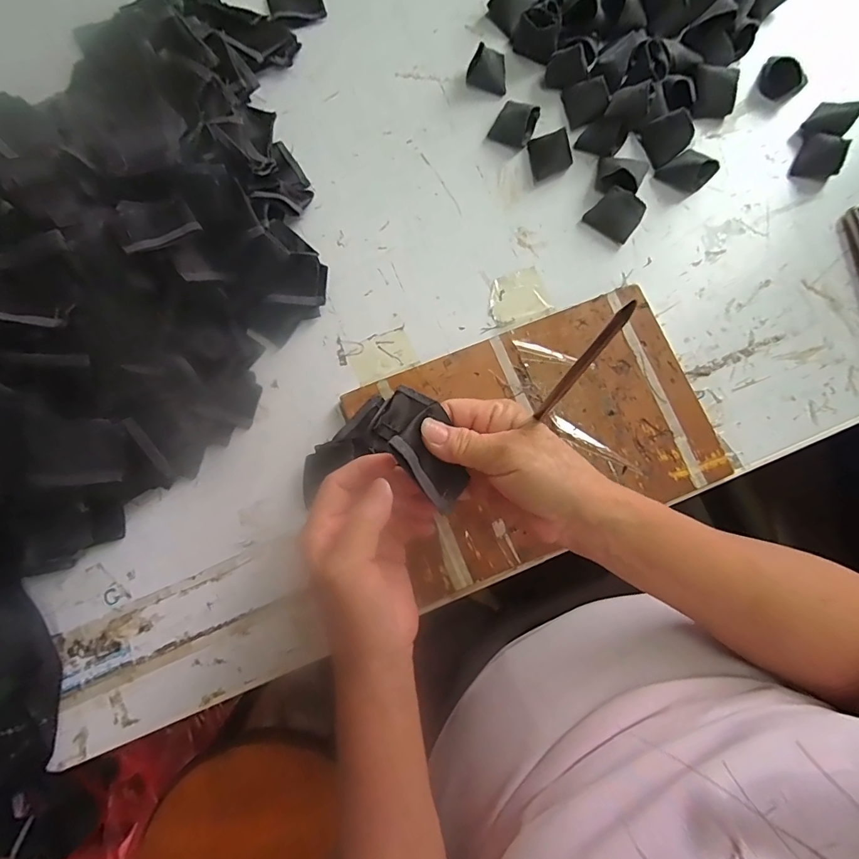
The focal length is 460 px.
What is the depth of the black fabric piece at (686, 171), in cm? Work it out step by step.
Opposite edges: (654, 177), (719, 165)
True size ~ 6.1 cm
Apparent size = sqrt((719 - 654)**2 + (177 - 165)**2) = 66 px
Distance from the camera = focal length * true size / apparent size = 460 * 6.1 / 66 = 42.5 cm
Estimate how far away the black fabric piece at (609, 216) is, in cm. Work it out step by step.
Opposite edges: (632, 192), (600, 233)
True size ~ 4.6 cm
Apparent size = sqrt((632 - 600)**2 + (233 - 192)**2) = 52 px
Distance from the camera = focal length * true size / apparent size = 460 * 4.6 / 52 = 40.7 cm
